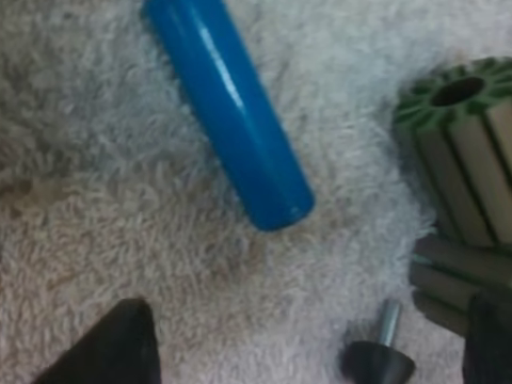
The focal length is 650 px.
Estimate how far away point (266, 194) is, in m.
0.162
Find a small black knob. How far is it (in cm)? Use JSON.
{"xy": [378, 357], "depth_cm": 18.5}
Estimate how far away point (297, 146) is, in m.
0.181
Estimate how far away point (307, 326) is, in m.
0.186
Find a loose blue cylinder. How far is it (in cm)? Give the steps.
Pixel: (229, 115)
Opposite edges: (200, 120), (263, 90)
Apparent size = √((263 - 200)² + (120 - 90)²) = 70 px
Actual size ≈ 1.7 cm
Distance from the camera = focal length · actual size / apparent size = 650 · 1.7 / 70 = 15.8 cm
